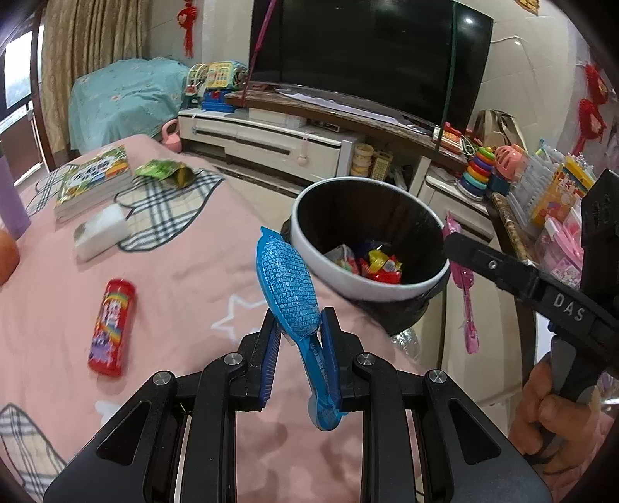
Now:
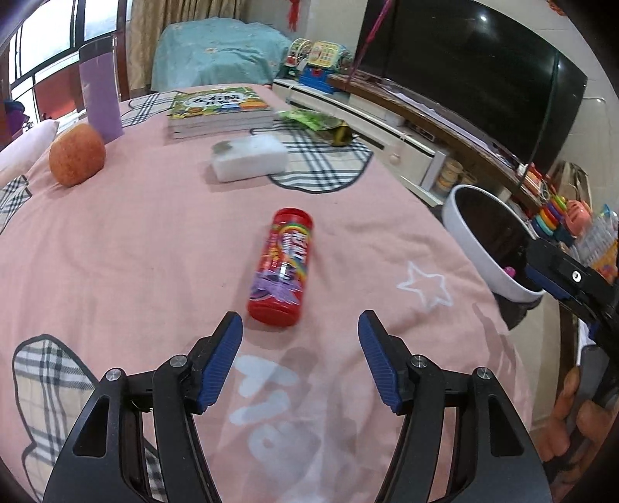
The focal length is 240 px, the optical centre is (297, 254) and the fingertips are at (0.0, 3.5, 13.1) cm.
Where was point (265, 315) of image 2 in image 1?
[101, 371]
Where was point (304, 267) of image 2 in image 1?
[118, 329]
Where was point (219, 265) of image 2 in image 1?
[82, 334]
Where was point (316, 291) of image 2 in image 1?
[138, 345]
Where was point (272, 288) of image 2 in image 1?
[95, 351]
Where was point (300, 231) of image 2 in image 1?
[115, 299]
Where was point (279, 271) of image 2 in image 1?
[98, 337]
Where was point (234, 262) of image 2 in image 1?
[90, 330]
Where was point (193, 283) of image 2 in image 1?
[70, 351]
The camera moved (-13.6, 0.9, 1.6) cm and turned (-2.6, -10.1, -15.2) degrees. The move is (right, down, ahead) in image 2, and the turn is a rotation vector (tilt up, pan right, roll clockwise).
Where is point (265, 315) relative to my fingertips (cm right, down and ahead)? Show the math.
Same point in image 1: (101, 371)
Lens distortion: too large to triangulate
Estimated depth ≈ 14.2 cm
Right of the camera ≈ -1.9 cm
Down from the camera ≈ 3.8 cm
From the fingertips = (right, down, depth) - fingertips = (-1.9, 3.8, 14.2) - (0.0, 3.5, 13.1) = (-1.9, 0.3, 1.1) cm
If I closed now, would that point be between the fingertips? maybe
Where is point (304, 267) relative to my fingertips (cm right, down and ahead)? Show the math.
Same point in image 1: (118, 329)
Lens distortion: too large to triangulate
Estimated depth ≈ 15.9 cm
Right of the camera = (x - centre x) × depth / focal length = (304 - 297) × 15.9 / 240 = 0.5 cm
Down from the camera = (y - centre y) × depth / focal length = (267 - 254) × 15.9 / 240 = 0.9 cm
From the fingertips = (right, down, depth) - fingertips = (0.5, 0.9, 15.9) - (0.0, 3.5, 13.1) = (0.5, -2.6, 2.8) cm
If I closed now, would that point be between the fingertips? no
